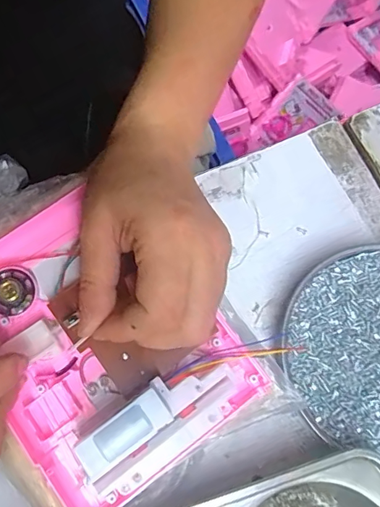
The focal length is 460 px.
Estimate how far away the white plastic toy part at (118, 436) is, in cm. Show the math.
Opposite edges: (83, 468), (163, 400)
Real size ≈ 5.4 cm
Size in pixels = √((163 - 83)² + (468 - 400)²) = 105 px
Distance = focal length × real size / size in pixels = 460 × 5.4 / 105 = 23.7 cm
